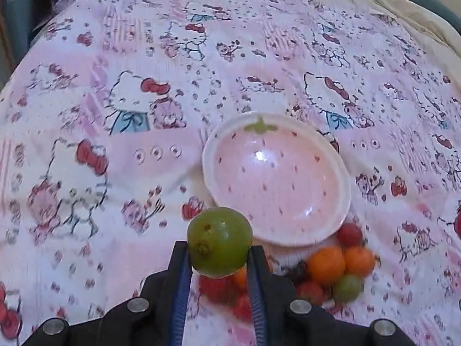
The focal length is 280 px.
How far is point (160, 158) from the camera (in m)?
0.334
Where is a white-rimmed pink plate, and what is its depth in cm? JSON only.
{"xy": [267, 167], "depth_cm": 37.4}
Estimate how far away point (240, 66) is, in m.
0.474
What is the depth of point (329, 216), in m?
0.331
